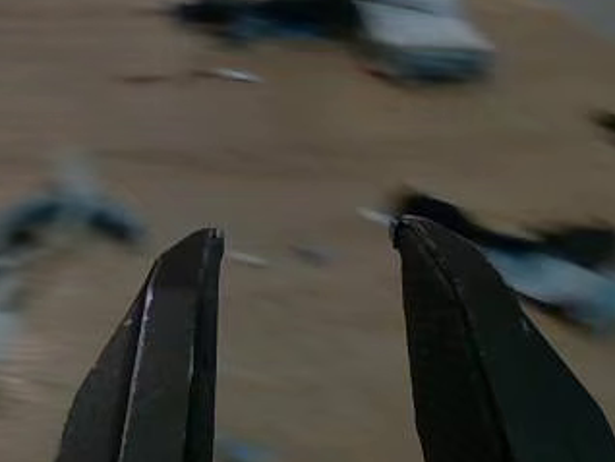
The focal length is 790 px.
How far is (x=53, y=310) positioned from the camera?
29.0cm

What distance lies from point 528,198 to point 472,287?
324 millimetres

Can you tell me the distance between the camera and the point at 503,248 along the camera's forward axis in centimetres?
35.5

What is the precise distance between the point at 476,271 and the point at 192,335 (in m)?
0.034

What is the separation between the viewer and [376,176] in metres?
0.396

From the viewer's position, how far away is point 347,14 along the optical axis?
1.723 ft

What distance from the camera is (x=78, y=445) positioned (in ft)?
0.239

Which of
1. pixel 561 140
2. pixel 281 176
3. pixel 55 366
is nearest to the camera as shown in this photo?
pixel 55 366

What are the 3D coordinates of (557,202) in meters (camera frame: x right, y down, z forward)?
(0.122, -0.015, 0.404)

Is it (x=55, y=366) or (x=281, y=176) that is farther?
(x=281, y=176)

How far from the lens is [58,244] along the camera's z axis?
316 millimetres

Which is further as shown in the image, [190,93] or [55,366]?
[190,93]

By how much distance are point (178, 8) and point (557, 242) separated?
1.010ft

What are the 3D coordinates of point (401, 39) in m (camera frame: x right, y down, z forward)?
(0.057, -0.116, 0.481)

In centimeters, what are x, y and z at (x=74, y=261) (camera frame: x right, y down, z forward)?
(-9.3, 1.2, 31.3)

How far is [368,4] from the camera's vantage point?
0.521 meters

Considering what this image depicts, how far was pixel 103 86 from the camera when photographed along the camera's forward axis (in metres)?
0.439

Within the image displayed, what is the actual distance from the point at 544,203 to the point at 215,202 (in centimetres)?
16.2

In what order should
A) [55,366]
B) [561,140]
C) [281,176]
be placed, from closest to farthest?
[55,366] < [281,176] < [561,140]

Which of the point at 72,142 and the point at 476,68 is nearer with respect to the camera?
the point at 72,142

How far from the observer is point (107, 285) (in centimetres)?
30.4

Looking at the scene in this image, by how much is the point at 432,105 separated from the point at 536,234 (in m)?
0.124

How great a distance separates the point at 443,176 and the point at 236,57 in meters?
0.164
